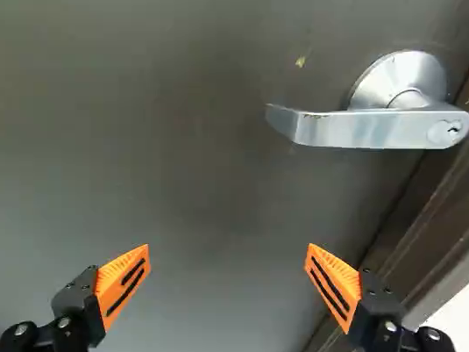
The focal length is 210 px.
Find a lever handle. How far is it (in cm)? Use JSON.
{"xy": [382, 97], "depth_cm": 18.2}
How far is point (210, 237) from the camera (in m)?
0.304
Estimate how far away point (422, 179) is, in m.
0.225
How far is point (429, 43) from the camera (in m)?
0.168
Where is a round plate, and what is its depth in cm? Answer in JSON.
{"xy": [401, 71], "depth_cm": 17.4}
